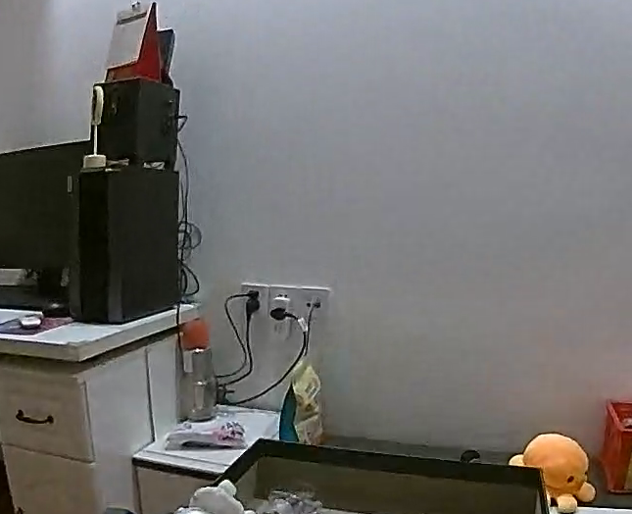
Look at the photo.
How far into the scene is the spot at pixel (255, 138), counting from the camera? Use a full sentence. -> The spot at pixel (255, 138) appears at a camera distance of 1.59 m.
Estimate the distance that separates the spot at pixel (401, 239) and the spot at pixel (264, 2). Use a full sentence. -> Measured in 3D, the distance from the spot at pixel (401, 239) to the spot at pixel (264, 2) is 0.76 m.
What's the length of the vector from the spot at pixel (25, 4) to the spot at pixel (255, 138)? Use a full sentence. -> The vector from the spot at pixel (25, 4) to the spot at pixel (255, 138) has a length of 1.11 m.
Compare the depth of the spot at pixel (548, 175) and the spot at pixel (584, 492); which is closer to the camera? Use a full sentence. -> Of the spot at pixel (548, 175) and the spot at pixel (584, 492), the shallower in depth is the spot at pixel (584, 492).
